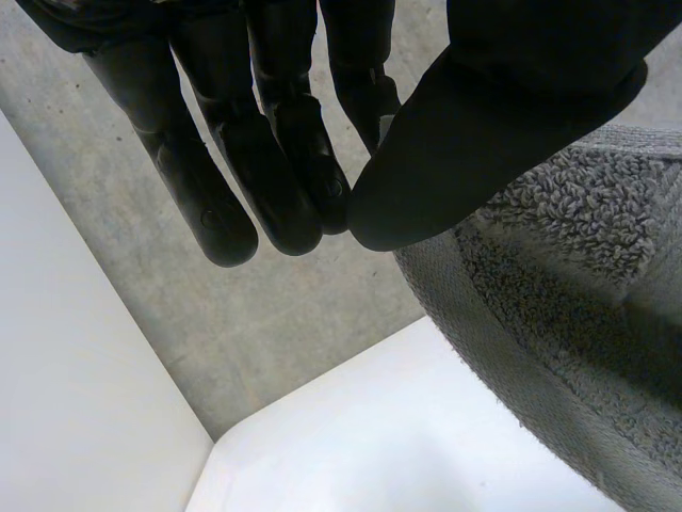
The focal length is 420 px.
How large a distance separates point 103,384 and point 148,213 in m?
0.260

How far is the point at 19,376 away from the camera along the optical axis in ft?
1.275

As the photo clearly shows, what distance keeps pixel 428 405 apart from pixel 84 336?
41.9cm

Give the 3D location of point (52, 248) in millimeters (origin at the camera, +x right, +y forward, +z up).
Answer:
(-376, 539, 15)

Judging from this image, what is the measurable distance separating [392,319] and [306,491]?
312mm

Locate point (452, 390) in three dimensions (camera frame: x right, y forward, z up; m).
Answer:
(0.125, 0.474, -0.149)

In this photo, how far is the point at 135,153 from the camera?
622mm

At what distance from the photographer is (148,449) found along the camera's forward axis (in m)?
0.502

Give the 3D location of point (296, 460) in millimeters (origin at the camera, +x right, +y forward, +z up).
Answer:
(-52, 481, -232)

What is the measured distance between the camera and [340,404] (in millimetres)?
553

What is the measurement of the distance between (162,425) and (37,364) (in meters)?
0.194

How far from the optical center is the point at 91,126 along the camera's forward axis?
61.4 centimetres

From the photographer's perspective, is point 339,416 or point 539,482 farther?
point 339,416

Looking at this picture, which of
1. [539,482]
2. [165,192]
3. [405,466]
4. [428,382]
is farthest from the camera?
[165,192]

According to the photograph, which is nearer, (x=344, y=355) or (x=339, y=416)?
(x=339, y=416)

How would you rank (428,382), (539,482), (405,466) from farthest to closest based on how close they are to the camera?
(428,382) → (405,466) → (539,482)

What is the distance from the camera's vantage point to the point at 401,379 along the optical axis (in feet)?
1.786

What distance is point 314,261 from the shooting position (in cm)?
65.6

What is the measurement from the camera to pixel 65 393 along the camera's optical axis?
0.430 metres

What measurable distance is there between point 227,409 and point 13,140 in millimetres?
503

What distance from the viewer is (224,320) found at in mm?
657

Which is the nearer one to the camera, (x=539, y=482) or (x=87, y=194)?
(x=539, y=482)

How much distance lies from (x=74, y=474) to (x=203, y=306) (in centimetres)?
29.7
